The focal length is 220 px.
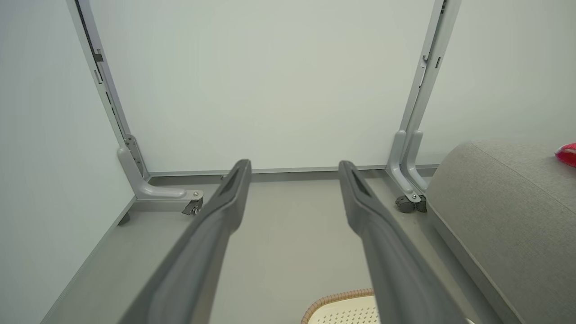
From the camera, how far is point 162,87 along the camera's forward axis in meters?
0.669

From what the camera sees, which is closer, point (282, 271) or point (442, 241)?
point (282, 271)

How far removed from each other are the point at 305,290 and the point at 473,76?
34.80 inches

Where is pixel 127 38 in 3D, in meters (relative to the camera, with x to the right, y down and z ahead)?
(-0.446, -0.325, 0.592)

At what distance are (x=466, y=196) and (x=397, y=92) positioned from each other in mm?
391

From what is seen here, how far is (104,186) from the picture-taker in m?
0.573

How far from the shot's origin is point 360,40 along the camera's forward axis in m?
0.656

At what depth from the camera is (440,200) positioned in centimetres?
61.8

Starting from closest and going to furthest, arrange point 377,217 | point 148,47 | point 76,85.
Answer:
point 377,217
point 76,85
point 148,47

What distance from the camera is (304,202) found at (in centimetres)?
82.4

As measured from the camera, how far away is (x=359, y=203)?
8.4 centimetres

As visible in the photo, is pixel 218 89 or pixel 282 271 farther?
pixel 218 89

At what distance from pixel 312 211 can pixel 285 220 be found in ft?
0.340

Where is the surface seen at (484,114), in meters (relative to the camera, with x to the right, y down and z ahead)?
(0.755, -0.160, 0.821)

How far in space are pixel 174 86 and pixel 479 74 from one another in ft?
3.343

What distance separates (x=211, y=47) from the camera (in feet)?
2.055

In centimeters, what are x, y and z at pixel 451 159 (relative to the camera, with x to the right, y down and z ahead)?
(45.1, 1.1, 60.0)

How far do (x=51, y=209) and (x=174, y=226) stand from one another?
33.5 cm

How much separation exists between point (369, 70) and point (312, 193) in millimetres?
481

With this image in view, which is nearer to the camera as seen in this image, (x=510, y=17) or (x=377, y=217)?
(x=377, y=217)

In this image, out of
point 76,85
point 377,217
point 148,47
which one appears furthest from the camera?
point 148,47

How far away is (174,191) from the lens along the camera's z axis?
72.9 cm

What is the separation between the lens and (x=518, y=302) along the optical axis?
1.296ft
